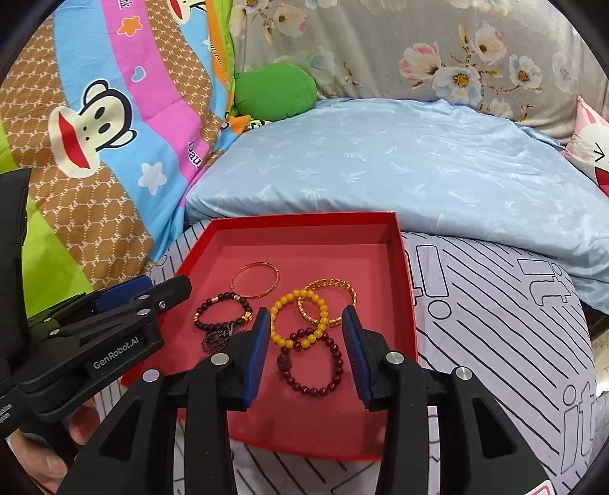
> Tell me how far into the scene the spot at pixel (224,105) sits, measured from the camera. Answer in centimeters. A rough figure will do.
I'd estimate 56 cm.
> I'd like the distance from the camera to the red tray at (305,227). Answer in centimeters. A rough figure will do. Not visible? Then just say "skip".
It's about 29 cm away.
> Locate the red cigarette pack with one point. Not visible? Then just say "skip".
skip
